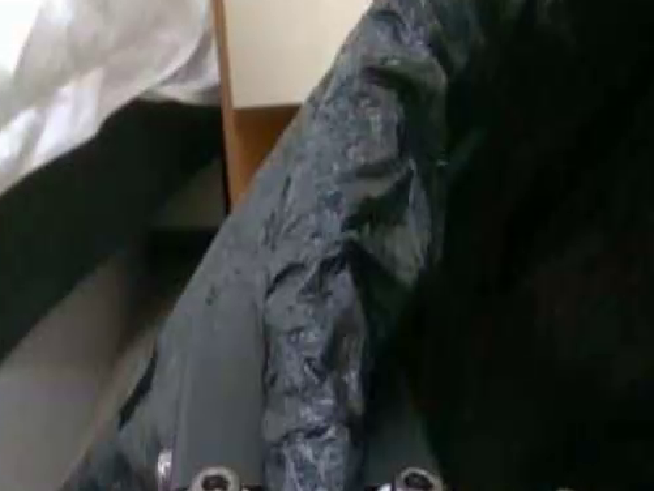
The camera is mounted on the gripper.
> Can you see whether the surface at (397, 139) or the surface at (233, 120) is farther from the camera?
The surface at (233, 120).
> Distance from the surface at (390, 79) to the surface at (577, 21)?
Around 0.069 meters.
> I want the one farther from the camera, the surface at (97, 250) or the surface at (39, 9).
The surface at (97, 250).
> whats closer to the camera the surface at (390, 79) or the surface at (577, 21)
The surface at (390, 79).
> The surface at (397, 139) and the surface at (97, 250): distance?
Around 0.567 meters.
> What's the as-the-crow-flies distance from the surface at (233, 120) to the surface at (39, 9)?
Around 0.318 meters.
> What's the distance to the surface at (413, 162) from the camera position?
Around 0.138 meters.
